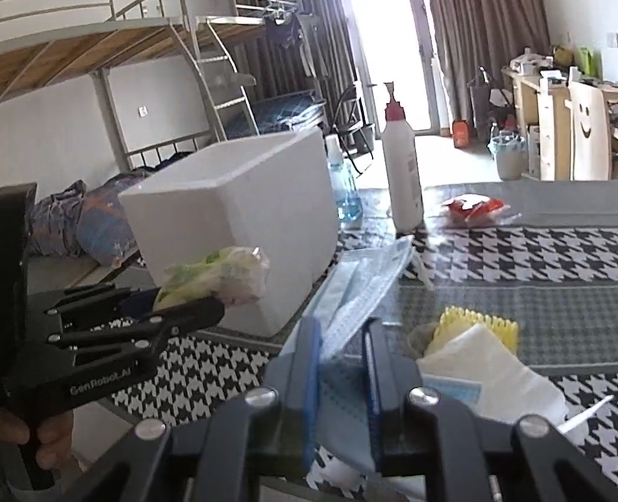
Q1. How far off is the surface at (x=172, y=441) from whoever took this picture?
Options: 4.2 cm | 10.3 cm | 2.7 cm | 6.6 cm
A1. 6.6 cm

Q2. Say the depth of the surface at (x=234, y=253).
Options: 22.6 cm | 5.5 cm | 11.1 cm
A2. 22.6 cm

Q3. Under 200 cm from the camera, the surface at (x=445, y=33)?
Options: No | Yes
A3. No

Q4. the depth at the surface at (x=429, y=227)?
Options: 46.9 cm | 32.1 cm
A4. 46.9 cm

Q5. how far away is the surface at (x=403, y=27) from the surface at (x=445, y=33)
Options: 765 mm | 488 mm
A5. 488 mm

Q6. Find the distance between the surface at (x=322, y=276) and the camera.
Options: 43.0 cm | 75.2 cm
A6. 43.0 cm

